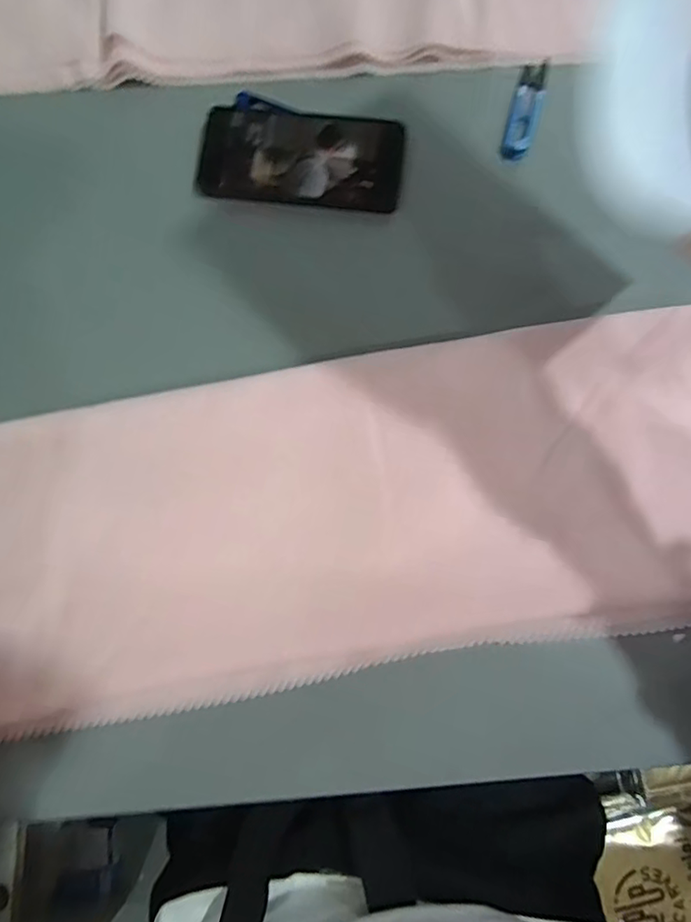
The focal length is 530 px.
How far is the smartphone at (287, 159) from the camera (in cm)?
43.7
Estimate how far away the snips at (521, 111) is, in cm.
44.4
